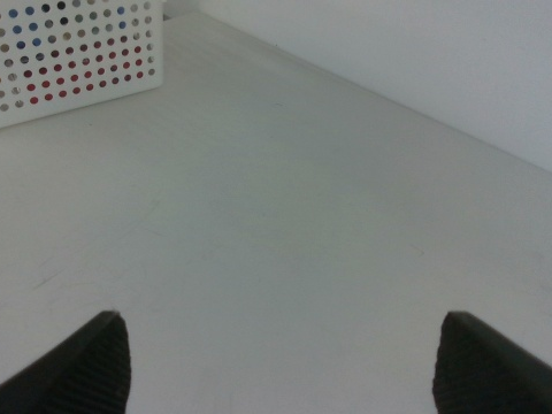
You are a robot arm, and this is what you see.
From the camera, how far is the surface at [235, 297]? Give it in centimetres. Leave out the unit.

41.7

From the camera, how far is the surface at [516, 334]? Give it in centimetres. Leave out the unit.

39.9

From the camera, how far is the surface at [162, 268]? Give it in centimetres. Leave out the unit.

43.7

